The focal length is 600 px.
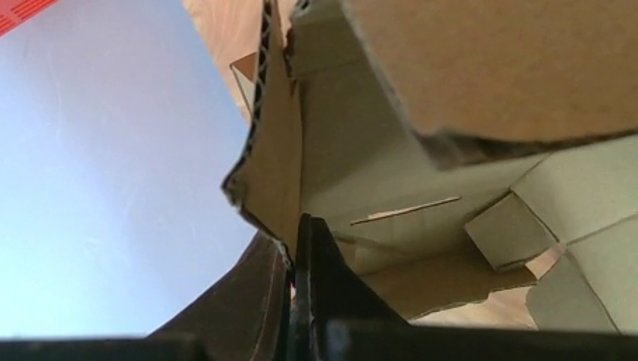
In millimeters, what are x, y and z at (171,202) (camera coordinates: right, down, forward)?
(-187, 27, 751)

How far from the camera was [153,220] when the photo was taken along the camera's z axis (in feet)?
2.450

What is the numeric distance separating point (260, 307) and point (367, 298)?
1.6 centimetres

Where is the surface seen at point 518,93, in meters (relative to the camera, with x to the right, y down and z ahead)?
(0.021, -0.009, 0.064)

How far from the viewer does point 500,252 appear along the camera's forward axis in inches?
8.26

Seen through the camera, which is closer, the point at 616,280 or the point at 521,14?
the point at 521,14

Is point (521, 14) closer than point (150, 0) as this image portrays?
Yes

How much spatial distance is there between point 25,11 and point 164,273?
0.352m

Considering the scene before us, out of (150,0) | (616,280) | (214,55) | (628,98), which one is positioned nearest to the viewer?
(628,98)

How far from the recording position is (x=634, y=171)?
15.4 centimetres

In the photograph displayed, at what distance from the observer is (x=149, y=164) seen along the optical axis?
0.741 m

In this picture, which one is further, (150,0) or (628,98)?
(150,0)

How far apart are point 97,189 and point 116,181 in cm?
2.6

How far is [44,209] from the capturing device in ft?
2.342

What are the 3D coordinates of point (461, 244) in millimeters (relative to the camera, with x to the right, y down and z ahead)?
(50, 23, 218)

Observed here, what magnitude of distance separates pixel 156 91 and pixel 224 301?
2.252ft

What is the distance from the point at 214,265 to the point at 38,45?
346 millimetres

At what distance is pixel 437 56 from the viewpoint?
67mm

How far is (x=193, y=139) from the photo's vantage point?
751 mm

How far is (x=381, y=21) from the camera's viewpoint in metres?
0.071

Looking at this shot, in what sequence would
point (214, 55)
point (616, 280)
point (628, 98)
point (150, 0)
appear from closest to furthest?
point (628, 98)
point (616, 280)
point (214, 55)
point (150, 0)

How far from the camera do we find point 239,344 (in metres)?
0.073

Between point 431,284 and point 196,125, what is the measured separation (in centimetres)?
58.2
